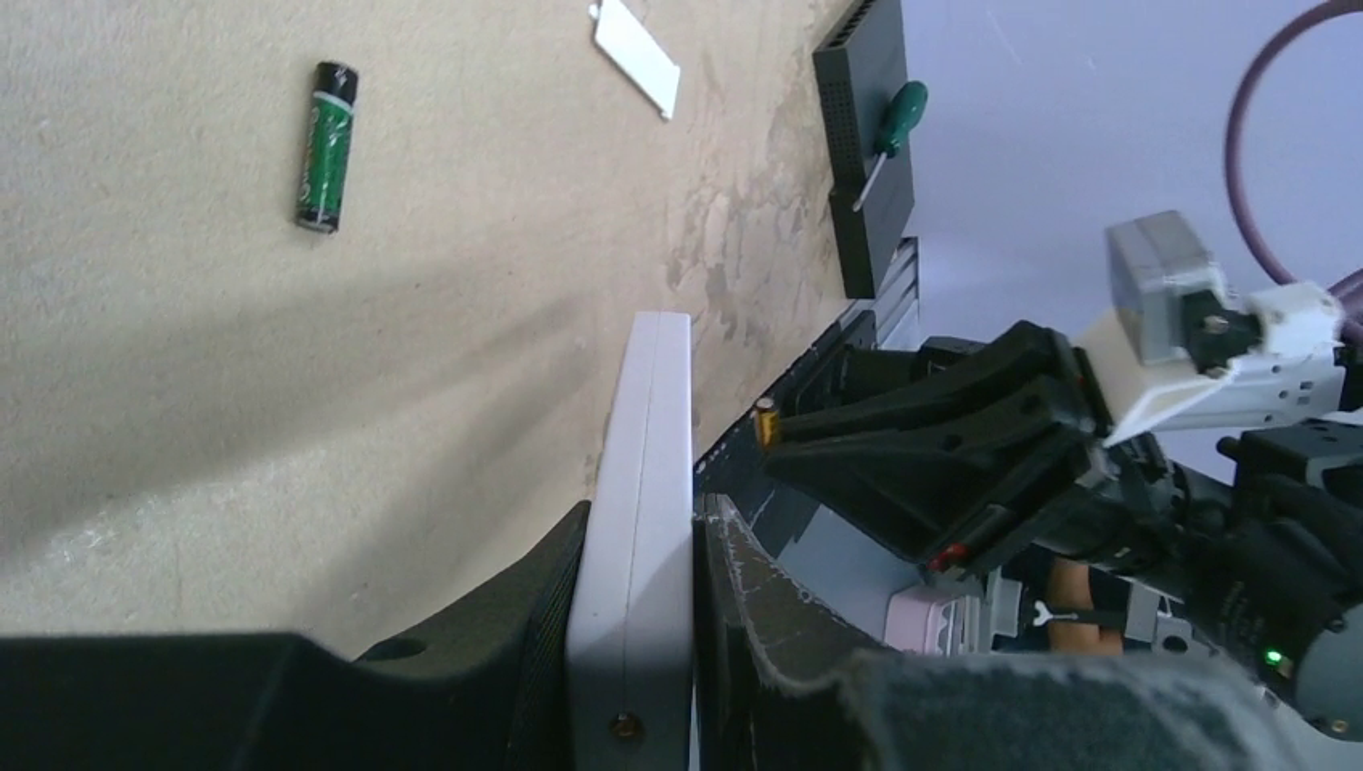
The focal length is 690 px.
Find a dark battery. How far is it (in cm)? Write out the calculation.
Position in the image: (338, 79)
Edges: (316, 229), (339, 64)
Size in pixels = √((339 − 316)² + (229 − 64)²) = 167 px
Physical size ≈ 4.3 cm
Distance = focal length × physical size / size in pixels = 690 × 4.3 / 167 = 17.8 cm
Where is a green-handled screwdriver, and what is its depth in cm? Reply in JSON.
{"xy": [900, 119], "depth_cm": 54.0}
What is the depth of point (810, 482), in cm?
30.5
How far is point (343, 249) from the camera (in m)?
0.191
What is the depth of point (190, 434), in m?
0.161
